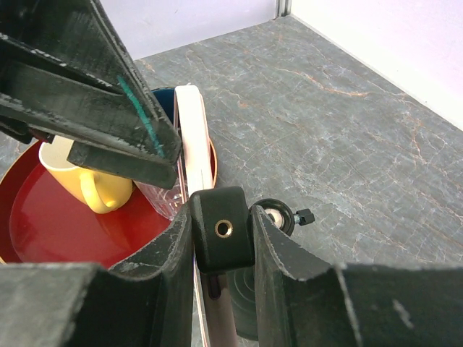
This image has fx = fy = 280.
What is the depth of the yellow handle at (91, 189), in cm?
28.6
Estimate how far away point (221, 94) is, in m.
0.524
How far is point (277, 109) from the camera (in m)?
0.486
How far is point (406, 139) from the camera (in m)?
0.426
